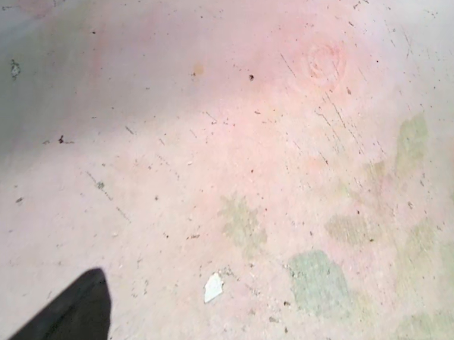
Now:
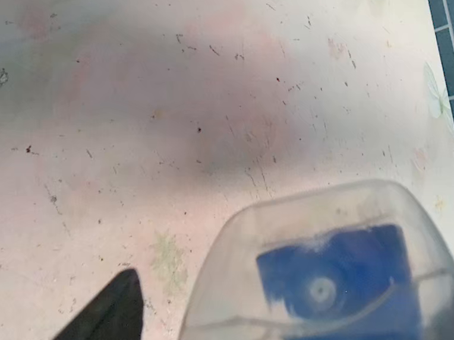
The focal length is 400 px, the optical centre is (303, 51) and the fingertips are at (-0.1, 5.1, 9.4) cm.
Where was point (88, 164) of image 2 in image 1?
[130, 141]
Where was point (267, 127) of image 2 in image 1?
[333, 56]
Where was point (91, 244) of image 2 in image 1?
[153, 223]
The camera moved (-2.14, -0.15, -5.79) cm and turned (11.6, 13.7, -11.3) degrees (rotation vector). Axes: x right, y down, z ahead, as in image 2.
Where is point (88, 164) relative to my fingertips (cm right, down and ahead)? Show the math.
Same point in image 1: (130, 141)
Lens distortion: small
Corrected for the turn = (130, 141) rotated by (-11.6, -13.7, 11.3) degrees = (-45, 198)
Disparity in x = -45 - 88 = -133 px
Pixels from centre = -45 - 303 = -348 px
Depth = (focal length * move right - pixels from centre * move ahead) / disparity = (400 * (-2.14) - (-348) * (-5.79)) / (-133) = (-856 - 2014.92) / (-133) = -2870.92 / (-133) = 21.6 cm
Right of the camera ~ -11.6 cm
Down from the camera ~ 5.6 cm
From the fingertips = (right, down, depth) - fingertips = (-11.6, 5.6, 21.6) - (-0.1, 5.1, 9.4) = (-11.5, 0.5, 12.2) cm
Is that point where the fingertips would close? no
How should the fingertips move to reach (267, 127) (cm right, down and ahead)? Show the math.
Same point in image 1: (333, 56)
Lens distortion: small
Corrected for the turn = (333, 56) rotated by (-11.6, -13.7, 11.3) degrees = (227, 135)
Disparity in x = 227 - 267 = -40 px
Pixels from centre = 227 - 303 = -76 px
Depth = (focal length * move right - pixels from centre * move ahead) / disparity = (400 * (-2.14) - (-76) * (-5.79)) / (-40) = (-856 - 440.04) / (-40) = -1296.04 / (-40) = 32.4 cm
Right of the camera ~ -3.0 cm
Down from the camera ~ 5.8 cm
From the fingertips = (right, down, depth) - fingertips = (-3.0, 5.8, 32.4) - (-0.1, 5.1, 9.4) = (-2.9, 0.7, 23.0) cm
Is that point where the fingertips would close? no
